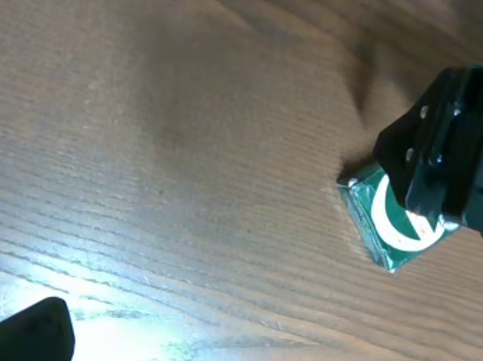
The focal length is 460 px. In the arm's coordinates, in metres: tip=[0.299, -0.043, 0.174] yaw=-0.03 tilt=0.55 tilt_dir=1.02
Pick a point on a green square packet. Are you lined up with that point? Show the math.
Green square packet: pixel (398, 233)
Spot straight below the gripper: (194, 225)
Error right in the picture ~ 0.122 m
Error up in the picture ~ -0.006 m
Picture right, in the arm's axes = (cos(yaw), sin(yaw)) = (cos(-0.03), sin(-0.03)) = (1.000, -0.030)
Picture up, in the arm's axes = (-sin(yaw), cos(yaw)) = (0.030, 1.000)
Move = error right * picture right + error up * picture up = 0.122 * (1.000, -0.030) + (-0.006) * (0.030, 1.000) = (0.122, -0.010) m
Target = tip + move = (0.299, -0.043) + (0.122, -0.010) = (0.421, -0.053) m
Distance to move = sqrt(0.122**2 + (-0.010)**2) = 0.122 m
Lined up (within 0.02 m)? 0.122 >= 0.02, so no
